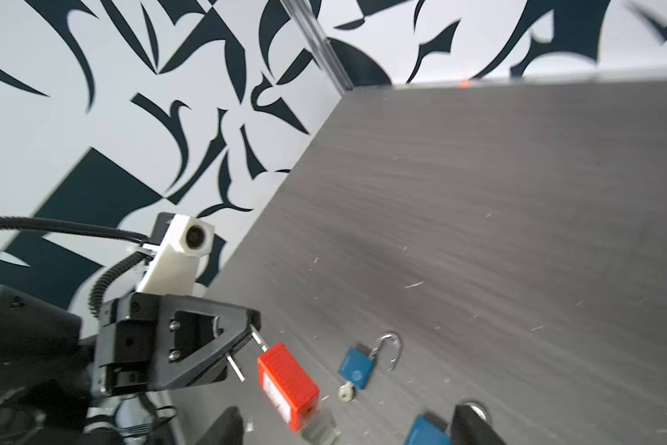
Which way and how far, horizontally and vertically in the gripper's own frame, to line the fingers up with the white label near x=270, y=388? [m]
0.050m to the left; 0.082m down
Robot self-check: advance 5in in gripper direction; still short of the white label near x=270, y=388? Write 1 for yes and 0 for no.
0
